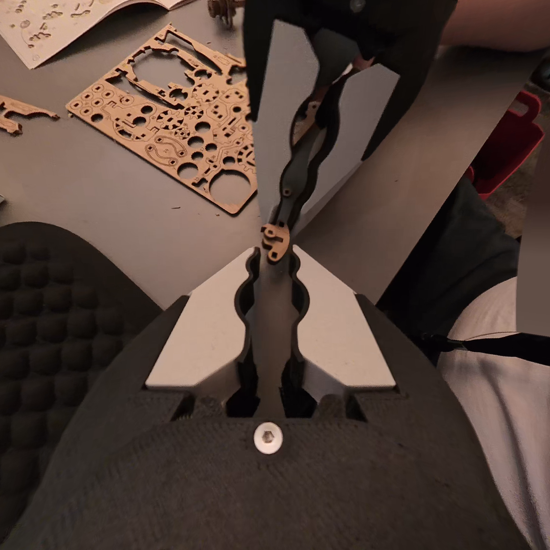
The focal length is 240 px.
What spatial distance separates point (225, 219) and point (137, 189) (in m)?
0.07

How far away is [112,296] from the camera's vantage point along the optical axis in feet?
0.45

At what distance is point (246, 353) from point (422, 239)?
0.33 meters

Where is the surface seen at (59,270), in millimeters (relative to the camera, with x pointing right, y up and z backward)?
(-125, 3, -140)

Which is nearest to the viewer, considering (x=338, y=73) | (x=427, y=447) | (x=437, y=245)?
(x=427, y=447)

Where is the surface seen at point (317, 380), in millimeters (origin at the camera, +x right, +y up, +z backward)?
(12, -30, -69)

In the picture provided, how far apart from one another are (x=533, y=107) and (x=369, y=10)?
1.13 m

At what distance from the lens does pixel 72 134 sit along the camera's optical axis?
7.66 inches

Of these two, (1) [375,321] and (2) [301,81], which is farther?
(2) [301,81]

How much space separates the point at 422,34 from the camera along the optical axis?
0.11m

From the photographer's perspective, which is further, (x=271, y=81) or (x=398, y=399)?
(x=271, y=81)

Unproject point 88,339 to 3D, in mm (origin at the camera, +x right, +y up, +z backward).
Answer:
(-100, -34, -130)

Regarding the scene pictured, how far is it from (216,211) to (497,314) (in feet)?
0.86

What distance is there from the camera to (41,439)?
116 mm

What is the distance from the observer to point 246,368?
0.250 feet

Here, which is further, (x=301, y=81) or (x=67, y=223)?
(x=67, y=223)

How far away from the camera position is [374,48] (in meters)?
0.11

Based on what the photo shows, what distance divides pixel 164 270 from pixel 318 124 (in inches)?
5.48

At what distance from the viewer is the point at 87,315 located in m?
0.13

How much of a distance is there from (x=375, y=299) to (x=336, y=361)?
10.3 cm

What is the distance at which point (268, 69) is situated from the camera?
0.367ft

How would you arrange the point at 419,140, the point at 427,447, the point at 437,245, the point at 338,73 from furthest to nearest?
the point at 437,245 → the point at 419,140 → the point at 338,73 → the point at 427,447

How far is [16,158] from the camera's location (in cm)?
18.5
